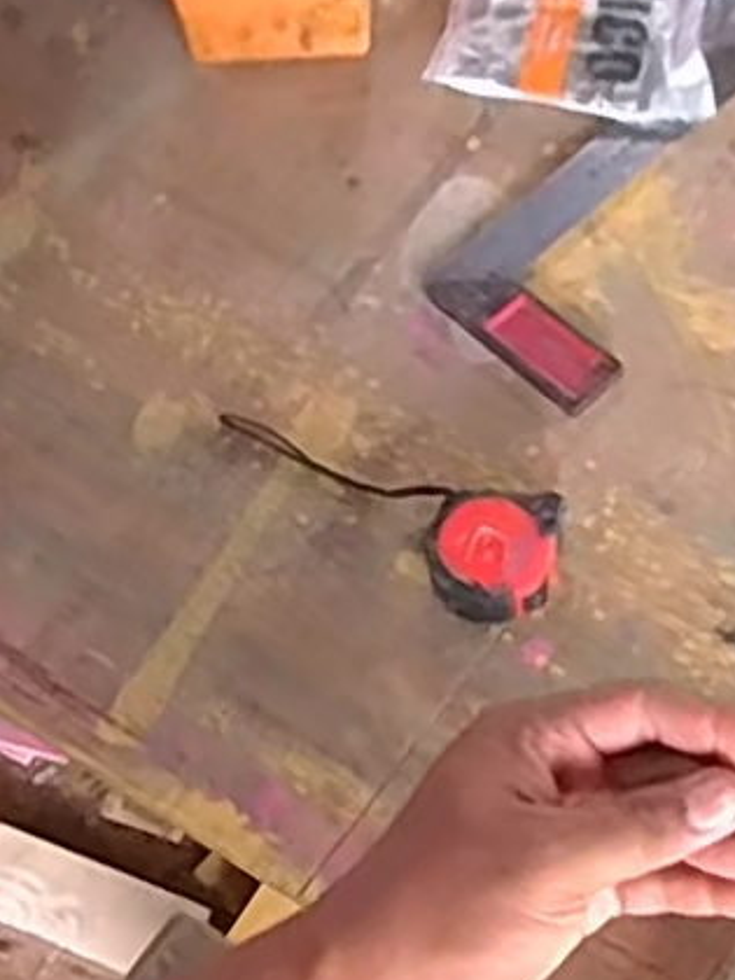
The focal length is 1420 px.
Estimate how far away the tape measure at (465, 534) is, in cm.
75.0
